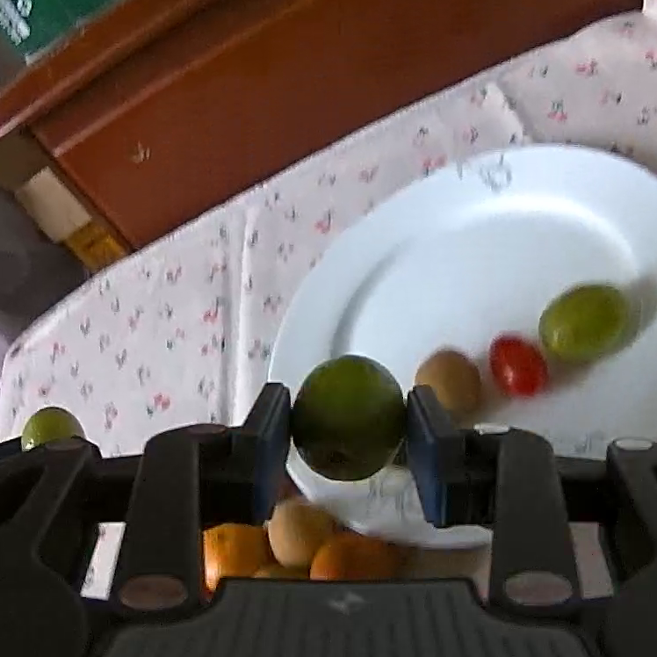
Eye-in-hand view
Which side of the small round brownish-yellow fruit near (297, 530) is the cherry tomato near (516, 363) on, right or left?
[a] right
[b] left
[a] right
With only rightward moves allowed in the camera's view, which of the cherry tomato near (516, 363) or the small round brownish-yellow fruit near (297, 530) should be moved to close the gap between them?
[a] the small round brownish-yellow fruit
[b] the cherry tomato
[a] the small round brownish-yellow fruit
